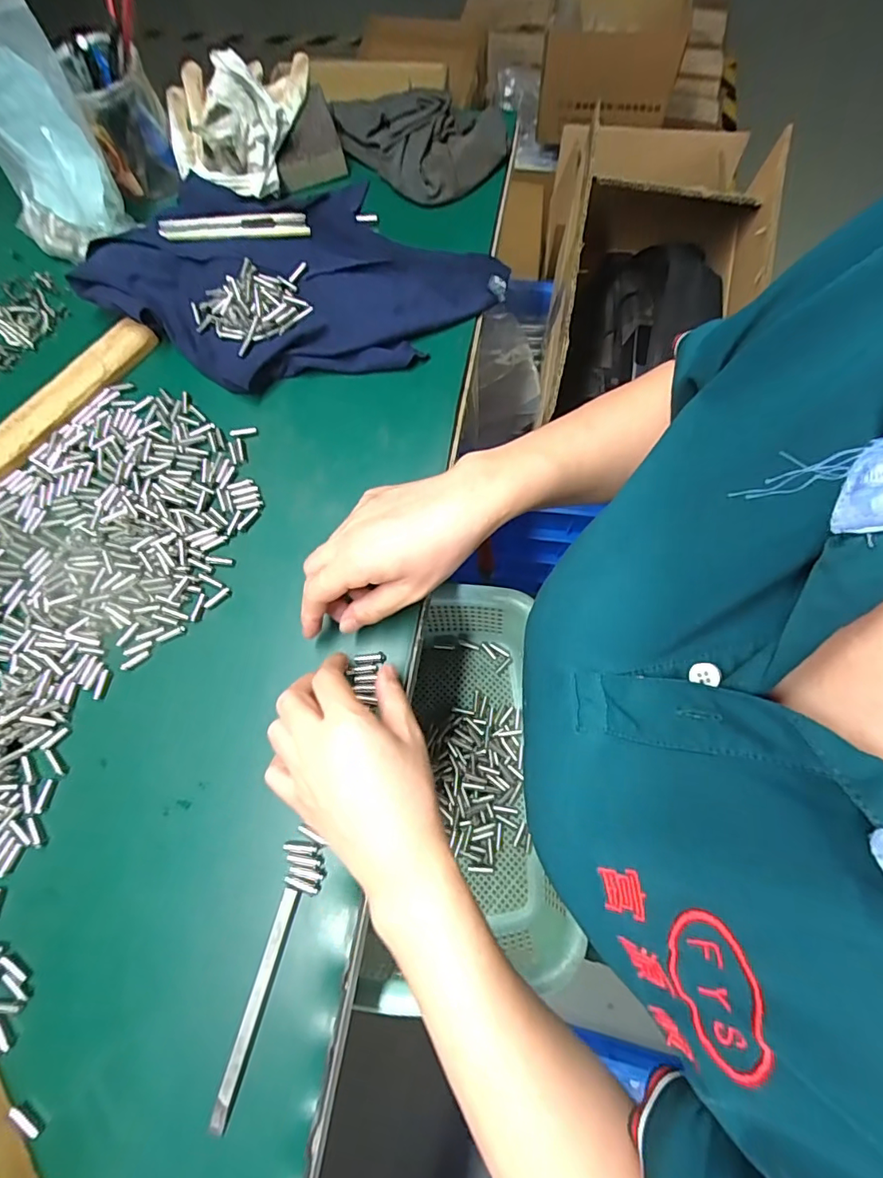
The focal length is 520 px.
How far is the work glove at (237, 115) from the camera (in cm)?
48.8
